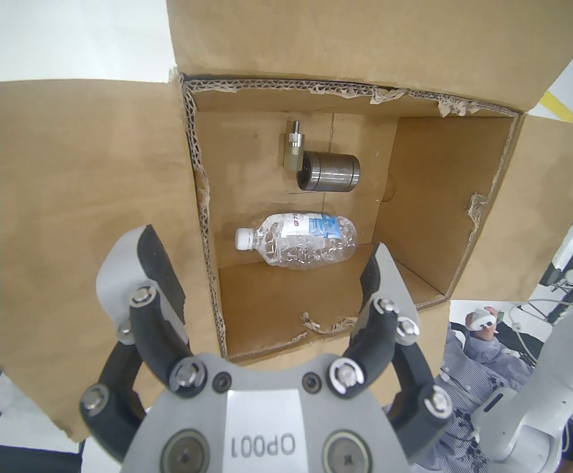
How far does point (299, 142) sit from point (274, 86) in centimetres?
16.5

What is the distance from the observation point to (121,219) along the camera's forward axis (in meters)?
0.117

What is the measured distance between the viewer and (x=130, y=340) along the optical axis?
0.079m

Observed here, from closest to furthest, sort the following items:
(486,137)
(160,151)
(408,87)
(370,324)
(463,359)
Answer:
(370,324)
(160,151)
(408,87)
(486,137)
(463,359)

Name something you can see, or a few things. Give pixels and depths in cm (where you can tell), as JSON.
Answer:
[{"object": "cardboard box", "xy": [88, 178], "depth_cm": 10.4}, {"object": "small metal fitting", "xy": [292, 145], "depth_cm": 28.1}, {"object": "steel cylinder", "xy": [330, 171], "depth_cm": 27.0}, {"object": "plastic water bottle", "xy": [297, 244]}]

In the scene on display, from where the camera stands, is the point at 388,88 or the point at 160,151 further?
the point at 388,88

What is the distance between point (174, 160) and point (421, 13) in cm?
16.7

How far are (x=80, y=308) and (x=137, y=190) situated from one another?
84mm

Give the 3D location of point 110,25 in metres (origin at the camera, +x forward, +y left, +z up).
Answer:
(0.189, 0.161, 0.207)

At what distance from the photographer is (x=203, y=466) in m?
0.048

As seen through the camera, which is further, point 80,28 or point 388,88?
point 80,28

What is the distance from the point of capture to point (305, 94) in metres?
0.138

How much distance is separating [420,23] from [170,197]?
0.590ft

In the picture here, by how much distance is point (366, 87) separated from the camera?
0.440 ft

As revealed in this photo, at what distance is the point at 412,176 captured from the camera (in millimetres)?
317

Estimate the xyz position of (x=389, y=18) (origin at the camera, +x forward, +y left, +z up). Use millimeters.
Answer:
(109, -66, 120)

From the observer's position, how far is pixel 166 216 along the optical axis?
0.413ft

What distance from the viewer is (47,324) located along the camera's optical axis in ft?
0.397
